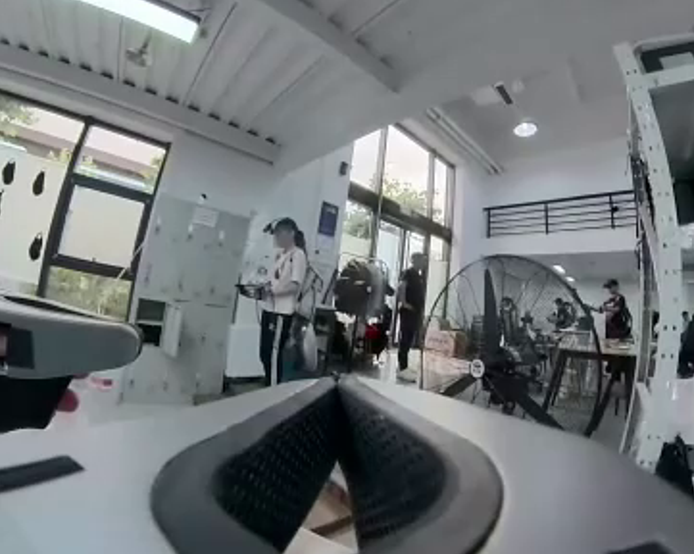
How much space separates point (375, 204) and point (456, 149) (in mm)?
2559

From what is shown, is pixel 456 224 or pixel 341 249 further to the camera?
pixel 456 224

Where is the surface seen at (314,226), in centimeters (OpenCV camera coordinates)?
(-44.7, -69.2, 388.5)

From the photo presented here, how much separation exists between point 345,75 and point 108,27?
2024 mm

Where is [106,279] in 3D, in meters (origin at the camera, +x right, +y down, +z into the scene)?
(-2.509, 0.107, 2.518)

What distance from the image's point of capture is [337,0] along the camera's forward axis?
51.01 inches

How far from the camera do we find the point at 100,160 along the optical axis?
2380mm

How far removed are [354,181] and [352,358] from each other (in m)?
2.76

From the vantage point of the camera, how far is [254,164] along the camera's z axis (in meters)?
3.31

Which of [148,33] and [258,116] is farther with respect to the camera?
[258,116]

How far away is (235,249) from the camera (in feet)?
9.11

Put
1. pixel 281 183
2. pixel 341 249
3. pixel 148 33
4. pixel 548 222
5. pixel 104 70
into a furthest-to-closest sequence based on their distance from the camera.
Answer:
pixel 548 222
pixel 341 249
pixel 281 183
pixel 104 70
pixel 148 33

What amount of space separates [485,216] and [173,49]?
278.76 inches

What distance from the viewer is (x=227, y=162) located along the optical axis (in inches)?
121.81

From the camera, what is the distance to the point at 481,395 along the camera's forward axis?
97.5 cm

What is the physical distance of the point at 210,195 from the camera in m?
2.99

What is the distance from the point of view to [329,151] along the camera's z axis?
9.197ft

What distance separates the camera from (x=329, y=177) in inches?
159.00

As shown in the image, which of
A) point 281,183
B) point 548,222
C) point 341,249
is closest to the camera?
point 281,183

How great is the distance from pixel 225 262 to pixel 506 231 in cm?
627.1

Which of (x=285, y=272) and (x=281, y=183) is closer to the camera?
(x=285, y=272)

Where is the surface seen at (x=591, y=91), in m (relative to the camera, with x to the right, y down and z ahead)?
(4.208, -2.963, 3.426)

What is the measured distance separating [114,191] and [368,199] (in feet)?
12.16
